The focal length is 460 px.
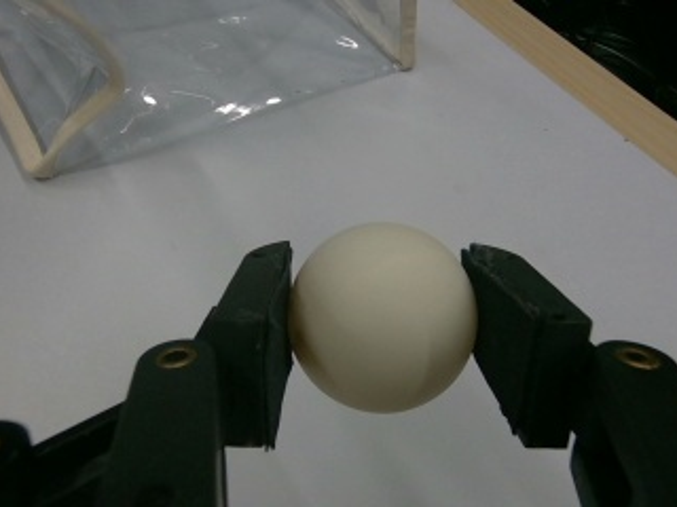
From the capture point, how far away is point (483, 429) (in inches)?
7.51

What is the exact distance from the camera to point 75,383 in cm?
18.1

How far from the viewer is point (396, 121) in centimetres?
29.0

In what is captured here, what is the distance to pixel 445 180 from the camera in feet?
0.876

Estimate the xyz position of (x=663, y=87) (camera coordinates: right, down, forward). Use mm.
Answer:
(992, -508, 1385)

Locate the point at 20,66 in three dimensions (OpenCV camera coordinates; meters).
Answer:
(-0.189, -0.111, 0.272)

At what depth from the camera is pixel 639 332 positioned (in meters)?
0.226

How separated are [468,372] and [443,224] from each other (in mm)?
82

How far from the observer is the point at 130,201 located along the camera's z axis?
231 millimetres

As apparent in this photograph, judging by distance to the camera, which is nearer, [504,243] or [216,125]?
[504,243]

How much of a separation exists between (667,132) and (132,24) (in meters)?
0.403

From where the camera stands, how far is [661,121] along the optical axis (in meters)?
0.361

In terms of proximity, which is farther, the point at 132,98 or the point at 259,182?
the point at 132,98

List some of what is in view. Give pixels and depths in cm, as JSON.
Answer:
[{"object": "cream-white ball", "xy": [381, 315], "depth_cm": 7.8}]

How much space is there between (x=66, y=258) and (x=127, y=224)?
0.031m

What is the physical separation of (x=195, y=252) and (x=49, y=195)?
80mm

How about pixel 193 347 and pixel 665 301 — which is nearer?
pixel 193 347

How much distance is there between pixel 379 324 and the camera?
7.8cm
